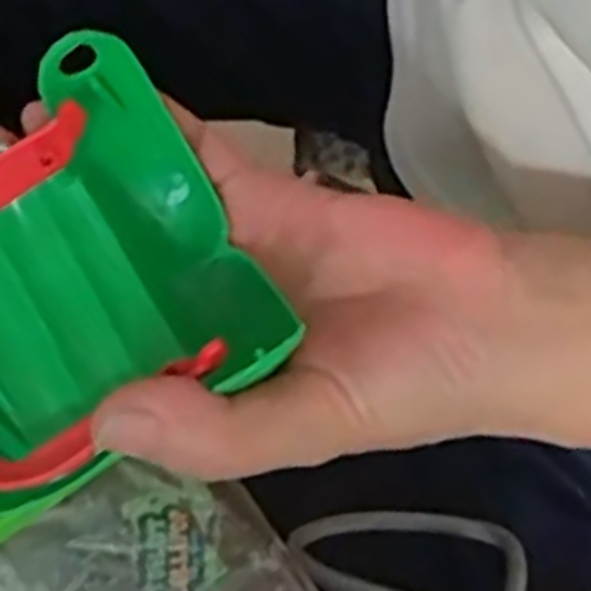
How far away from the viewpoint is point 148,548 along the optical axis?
0.313m

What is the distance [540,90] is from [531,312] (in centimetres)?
9.1

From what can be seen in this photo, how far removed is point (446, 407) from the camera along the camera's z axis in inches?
10.33

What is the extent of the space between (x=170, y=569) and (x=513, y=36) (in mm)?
197

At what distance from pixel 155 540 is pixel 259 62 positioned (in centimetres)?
27.3

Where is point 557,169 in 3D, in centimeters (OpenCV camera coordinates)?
(8.7, -4.2, 33.7)

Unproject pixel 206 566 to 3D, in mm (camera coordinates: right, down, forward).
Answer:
(-27, 82, 313)

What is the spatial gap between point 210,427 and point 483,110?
16.9cm

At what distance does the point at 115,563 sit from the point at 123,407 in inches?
4.30

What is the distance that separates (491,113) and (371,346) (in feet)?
0.398

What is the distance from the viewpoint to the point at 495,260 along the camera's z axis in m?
0.275

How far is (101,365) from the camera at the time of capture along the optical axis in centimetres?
25.3

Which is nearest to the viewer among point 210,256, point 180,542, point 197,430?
point 197,430

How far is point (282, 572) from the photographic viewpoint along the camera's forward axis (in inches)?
12.46

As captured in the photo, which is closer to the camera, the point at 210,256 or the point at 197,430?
the point at 197,430

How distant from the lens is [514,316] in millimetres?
268

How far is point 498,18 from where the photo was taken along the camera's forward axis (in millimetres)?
320

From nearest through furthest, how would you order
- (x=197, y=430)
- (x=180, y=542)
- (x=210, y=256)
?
1. (x=197, y=430)
2. (x=210, y=256)
3. (x=180, y=542)

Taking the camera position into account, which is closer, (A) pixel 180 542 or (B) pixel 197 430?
(B) pixel 197 430

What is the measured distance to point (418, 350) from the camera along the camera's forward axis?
0.256 meters

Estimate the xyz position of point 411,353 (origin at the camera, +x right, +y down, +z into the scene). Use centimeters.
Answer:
(2.9, 1.4, 25.5)

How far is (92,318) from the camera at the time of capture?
25.6 centimetres
